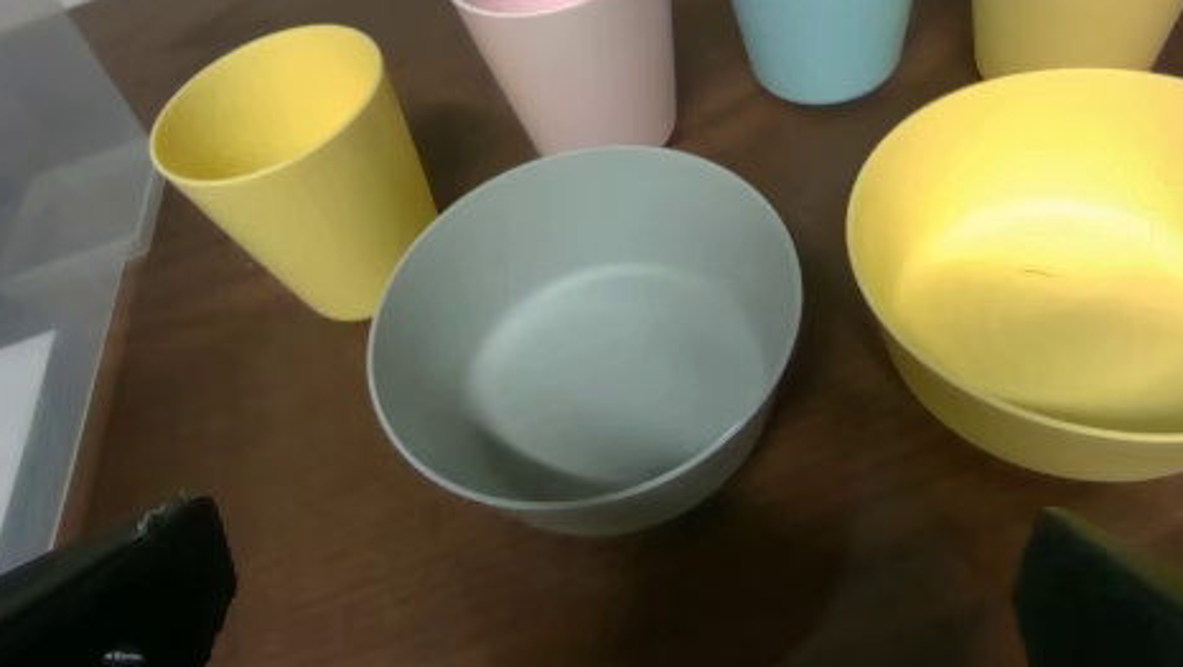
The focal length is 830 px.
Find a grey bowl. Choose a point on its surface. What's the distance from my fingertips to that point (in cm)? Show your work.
Where the fingertips would meet: pixel (609, 572), depth ~ 9.5 cm
Grey bowl: pixel (586, 322), depth ~ 27.4 cm
Ahead = object depth - fingertip depth = 27.4 - 9.5 = 17.9 cm
Right of the fingertips ~ -0.8 cm
Down from the fingertips ~ -1.7 cm
Distance = sqrt(ahead**2 + right**2 + down**2) = sqrt(17.9**2 + (-0.8)**2 + (-1.7)**2) = 18.0 cm
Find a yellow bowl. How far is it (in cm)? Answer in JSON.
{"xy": [1130, 255], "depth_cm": 24.3}
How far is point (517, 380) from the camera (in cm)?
26.6
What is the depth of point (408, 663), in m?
0.215
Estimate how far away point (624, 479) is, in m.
0.235
